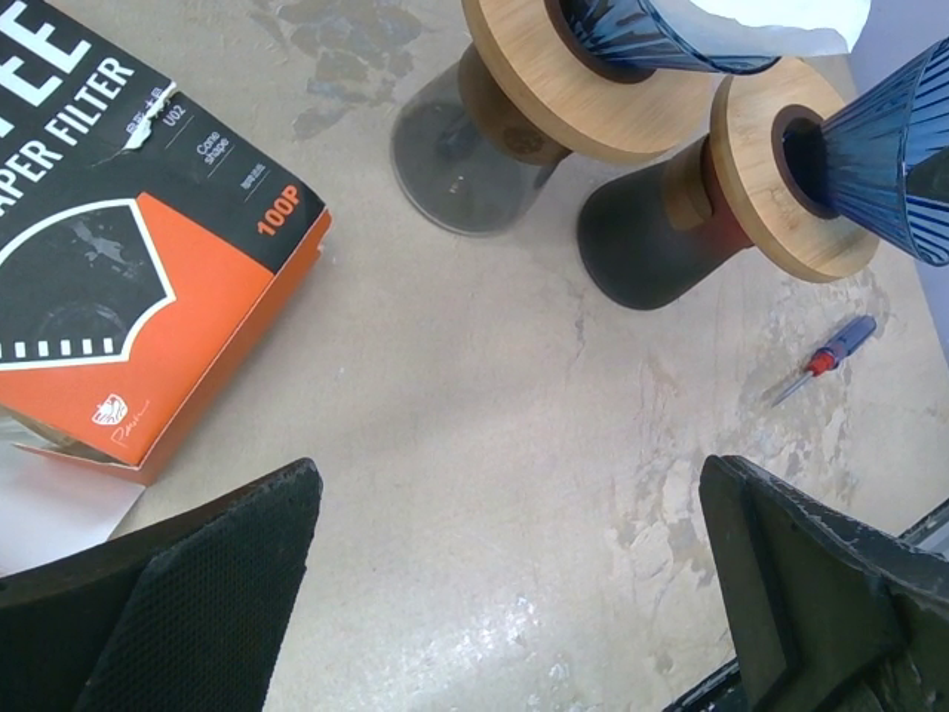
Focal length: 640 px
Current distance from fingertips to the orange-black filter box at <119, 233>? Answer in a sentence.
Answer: The gap is 18.0 centimeters.
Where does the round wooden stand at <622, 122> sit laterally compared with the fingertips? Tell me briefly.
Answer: 3.5 centimeters right or so.
